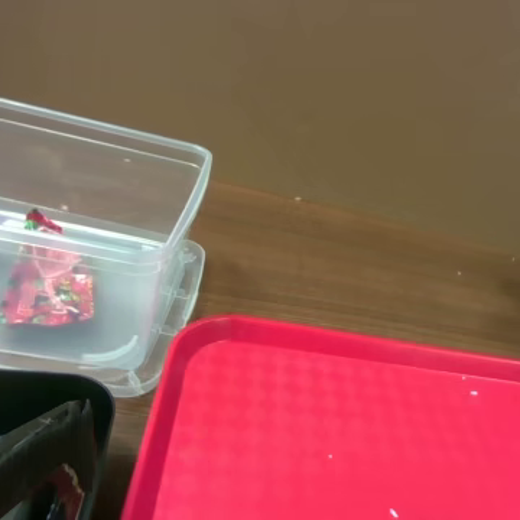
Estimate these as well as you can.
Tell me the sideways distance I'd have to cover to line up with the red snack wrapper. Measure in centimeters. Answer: left by 15.8
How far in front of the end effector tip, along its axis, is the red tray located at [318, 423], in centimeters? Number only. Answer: 15.7
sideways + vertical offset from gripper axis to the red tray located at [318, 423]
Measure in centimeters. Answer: left by 0.3 / down by 15.8
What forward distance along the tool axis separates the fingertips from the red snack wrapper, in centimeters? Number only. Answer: 16.1
